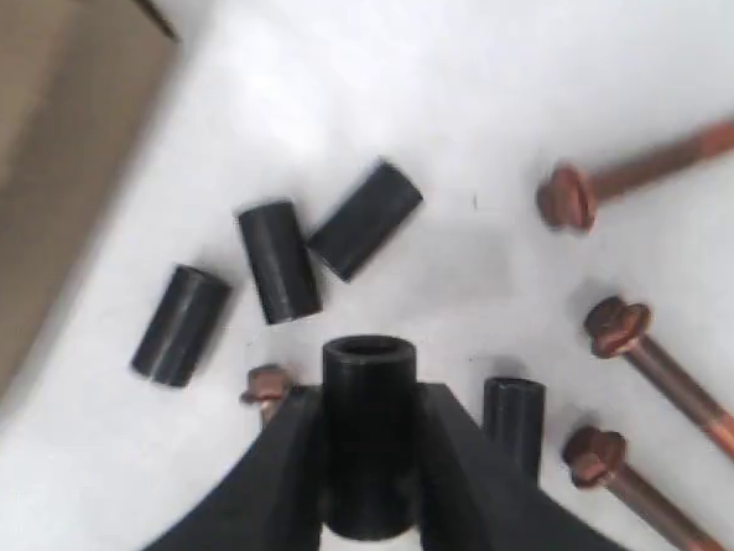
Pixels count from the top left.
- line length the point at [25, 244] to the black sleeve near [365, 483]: 4.2in.
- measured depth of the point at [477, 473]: 3.3in.
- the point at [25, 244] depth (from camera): 6.0in.
